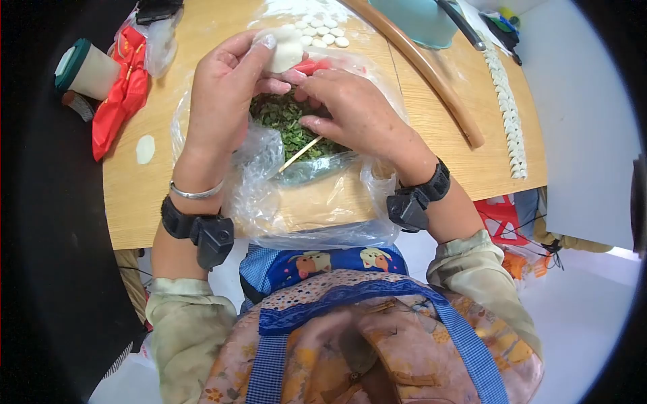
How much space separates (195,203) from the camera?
0.175 m

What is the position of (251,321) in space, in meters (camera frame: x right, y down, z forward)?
(-0.092, 0.130, 0.198)

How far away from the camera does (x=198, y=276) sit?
0.704ft

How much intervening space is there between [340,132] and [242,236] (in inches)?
7.10

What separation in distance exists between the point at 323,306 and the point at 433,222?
0.588 ft

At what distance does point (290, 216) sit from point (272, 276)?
166 mm

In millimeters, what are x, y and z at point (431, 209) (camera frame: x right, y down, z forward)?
(128, 3, 247)

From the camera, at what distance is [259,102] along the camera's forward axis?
0.727ft

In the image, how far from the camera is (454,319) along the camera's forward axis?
0.175 metres

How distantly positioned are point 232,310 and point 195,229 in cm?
16.3

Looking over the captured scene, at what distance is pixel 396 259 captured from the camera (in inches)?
17.05

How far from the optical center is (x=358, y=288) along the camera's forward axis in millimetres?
221

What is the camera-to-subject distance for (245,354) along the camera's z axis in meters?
0.159

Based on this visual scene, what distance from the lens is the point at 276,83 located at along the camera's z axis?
0.546ft

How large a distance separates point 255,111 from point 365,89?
13.4cm

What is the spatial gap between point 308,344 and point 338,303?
5.8 centimetres

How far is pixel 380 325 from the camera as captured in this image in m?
0.170

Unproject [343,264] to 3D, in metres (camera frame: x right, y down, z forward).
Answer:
(0.019, 0.104, 0.363)
